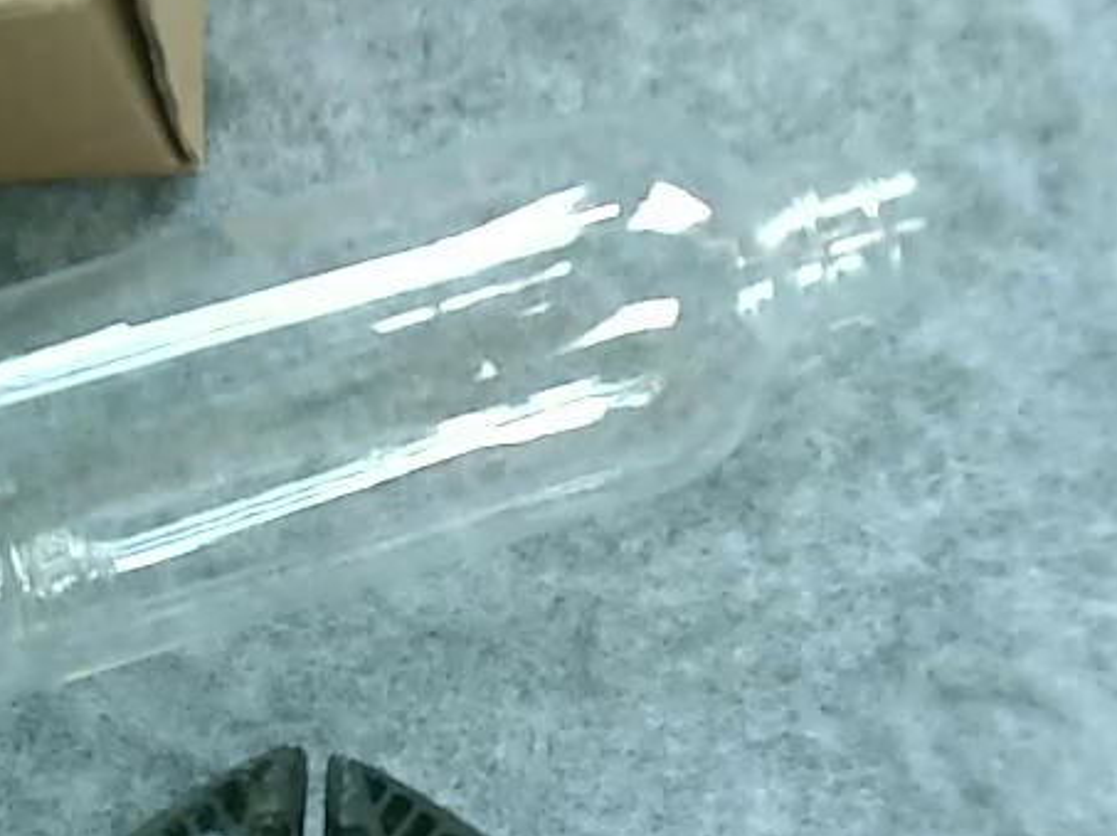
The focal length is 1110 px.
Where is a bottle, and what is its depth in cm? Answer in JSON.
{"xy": [102, 462], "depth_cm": 14.3}
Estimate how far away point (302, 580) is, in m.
0.14
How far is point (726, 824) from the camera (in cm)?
13.3
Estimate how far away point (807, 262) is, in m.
0.14
